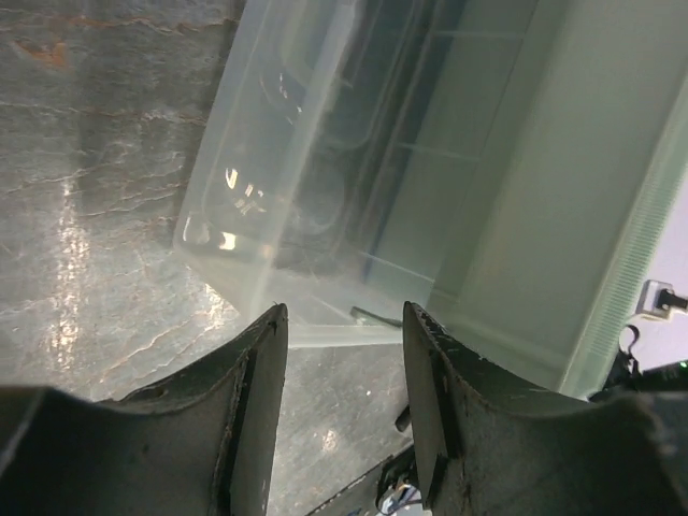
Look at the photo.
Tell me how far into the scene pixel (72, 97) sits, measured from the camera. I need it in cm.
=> About 20.3 centimetres from the camera.
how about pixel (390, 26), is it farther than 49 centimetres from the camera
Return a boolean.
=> False
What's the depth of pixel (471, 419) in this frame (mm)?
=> Depth: 63 millimetres.
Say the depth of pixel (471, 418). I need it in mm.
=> Around 63 millimetres.
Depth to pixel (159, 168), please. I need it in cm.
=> Its depth is about 24.7 centimetres.
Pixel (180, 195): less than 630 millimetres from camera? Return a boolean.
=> True
